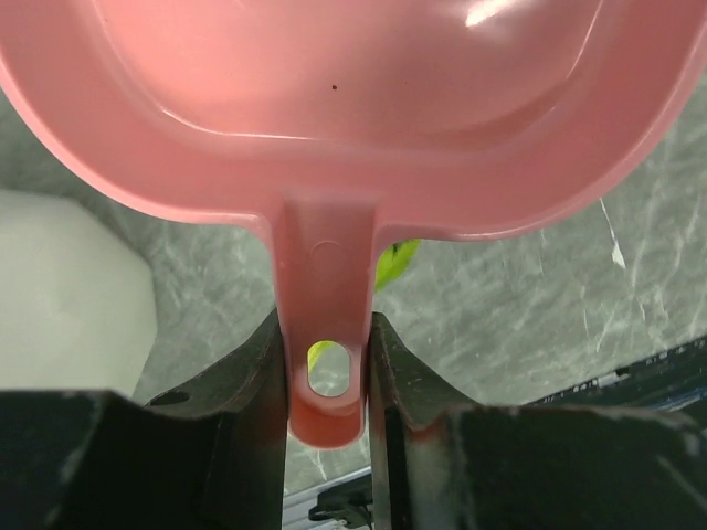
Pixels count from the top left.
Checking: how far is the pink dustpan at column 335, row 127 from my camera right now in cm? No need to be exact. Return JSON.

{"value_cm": 12}

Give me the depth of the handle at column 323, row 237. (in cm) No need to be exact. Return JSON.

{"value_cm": 11}

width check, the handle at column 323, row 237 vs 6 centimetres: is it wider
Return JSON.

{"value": false}

